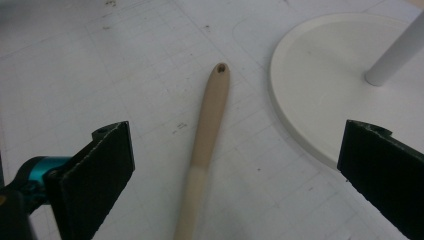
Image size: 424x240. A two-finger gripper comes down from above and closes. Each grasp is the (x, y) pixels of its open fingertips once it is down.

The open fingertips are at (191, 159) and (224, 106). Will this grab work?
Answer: No

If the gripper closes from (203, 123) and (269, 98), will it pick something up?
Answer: No

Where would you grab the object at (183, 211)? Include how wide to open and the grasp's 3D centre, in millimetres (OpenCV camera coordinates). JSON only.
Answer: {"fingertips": [[186, 126], [231, 134]], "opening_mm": 43, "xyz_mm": [-3, 10, 203]}

